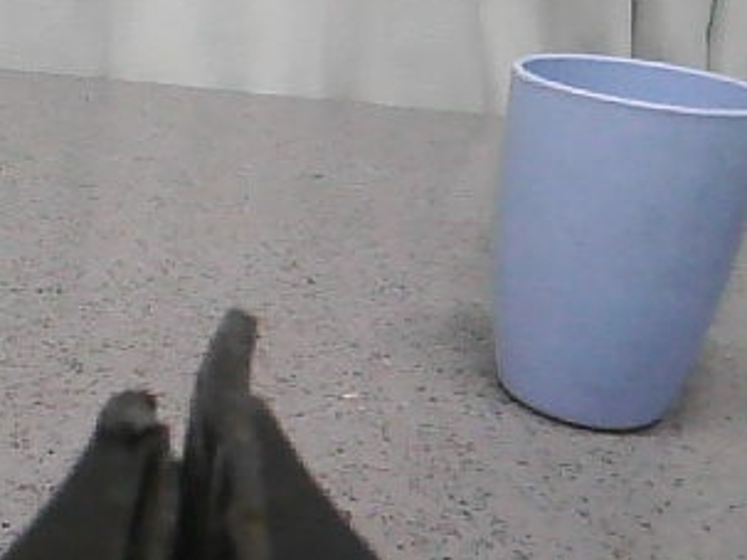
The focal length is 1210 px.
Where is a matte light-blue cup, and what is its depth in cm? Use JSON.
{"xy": [632, 159], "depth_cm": 33.9}
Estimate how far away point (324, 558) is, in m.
0.09
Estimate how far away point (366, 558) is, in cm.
8.9
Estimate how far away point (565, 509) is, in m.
0.33
